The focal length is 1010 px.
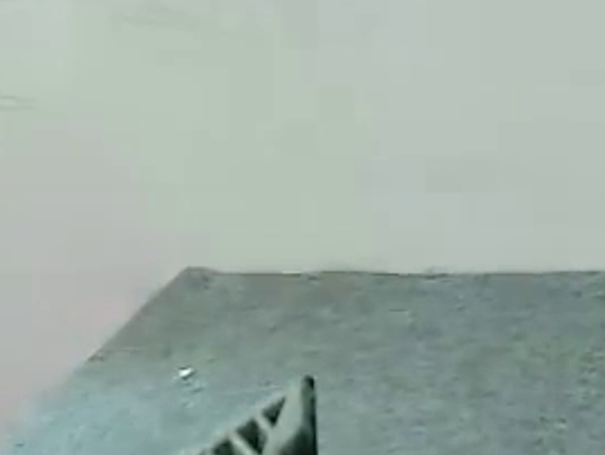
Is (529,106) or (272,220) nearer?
(529,106)

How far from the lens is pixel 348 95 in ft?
1.799

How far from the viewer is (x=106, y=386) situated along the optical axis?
1.859 ft

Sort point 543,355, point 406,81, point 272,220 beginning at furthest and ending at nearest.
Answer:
point 272,220
point 406,81
point 543,355

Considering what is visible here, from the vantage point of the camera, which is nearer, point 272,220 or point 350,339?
point 350,339

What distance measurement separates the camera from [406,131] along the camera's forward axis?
0.540 m

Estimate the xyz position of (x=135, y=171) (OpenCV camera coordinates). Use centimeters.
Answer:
(-10.4, -3.5, 65.7)

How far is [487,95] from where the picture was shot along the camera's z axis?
506mm

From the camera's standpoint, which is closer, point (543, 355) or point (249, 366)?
point (543, 355)

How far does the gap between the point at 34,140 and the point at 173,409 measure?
0.821 ft

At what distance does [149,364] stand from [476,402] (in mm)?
205

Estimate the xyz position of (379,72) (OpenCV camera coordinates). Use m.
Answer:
(0.041, -0.081, 0.532)

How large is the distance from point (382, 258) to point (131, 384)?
156 millimetres

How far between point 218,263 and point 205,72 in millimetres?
131

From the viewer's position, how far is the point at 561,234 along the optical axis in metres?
0.521

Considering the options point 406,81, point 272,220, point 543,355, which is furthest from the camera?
point 272,220

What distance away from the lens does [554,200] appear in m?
0.513

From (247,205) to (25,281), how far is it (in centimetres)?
23.0

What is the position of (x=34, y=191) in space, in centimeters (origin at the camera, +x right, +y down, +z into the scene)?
(-18.1, -2.4, 71.7)

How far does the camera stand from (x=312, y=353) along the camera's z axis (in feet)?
1.752

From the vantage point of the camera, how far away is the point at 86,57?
2.067ft

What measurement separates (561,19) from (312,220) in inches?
7.97

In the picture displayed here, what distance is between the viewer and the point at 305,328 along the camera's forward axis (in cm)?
56.1
